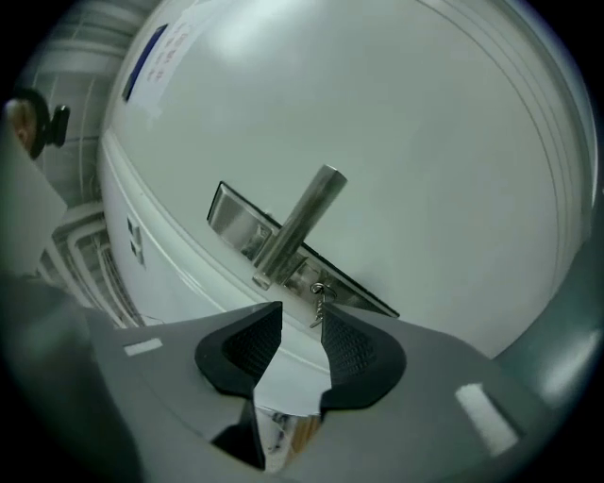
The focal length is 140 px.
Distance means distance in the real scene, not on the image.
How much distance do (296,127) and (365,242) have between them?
0.14 meters

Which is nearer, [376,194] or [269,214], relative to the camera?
[376,194]

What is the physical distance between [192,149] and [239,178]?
3.98 inches

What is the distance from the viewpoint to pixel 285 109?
11.5cm

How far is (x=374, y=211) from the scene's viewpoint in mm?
133

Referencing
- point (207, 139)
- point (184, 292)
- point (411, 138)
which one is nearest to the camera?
point (411, 138)

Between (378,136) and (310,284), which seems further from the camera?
(310,284)

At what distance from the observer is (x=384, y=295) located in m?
0.17

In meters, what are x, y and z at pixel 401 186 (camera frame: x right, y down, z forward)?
(0.095, -0.051, 0.117)

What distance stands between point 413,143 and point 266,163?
15.0cm

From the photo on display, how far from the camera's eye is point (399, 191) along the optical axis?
119 millimetres

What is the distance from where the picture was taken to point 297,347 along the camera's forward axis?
0.25 metres

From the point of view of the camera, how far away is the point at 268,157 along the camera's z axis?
0.14 meters

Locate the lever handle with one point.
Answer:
(297, 226)

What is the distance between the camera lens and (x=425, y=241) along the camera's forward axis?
0.421 ft

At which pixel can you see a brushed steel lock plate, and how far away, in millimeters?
(231, 215), 168 millimeters

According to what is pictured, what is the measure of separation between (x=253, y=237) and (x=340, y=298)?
140 mm

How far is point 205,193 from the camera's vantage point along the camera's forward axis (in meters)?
0.17

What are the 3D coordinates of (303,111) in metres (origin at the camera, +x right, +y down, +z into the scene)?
(0.000, -0.125, 0.112)
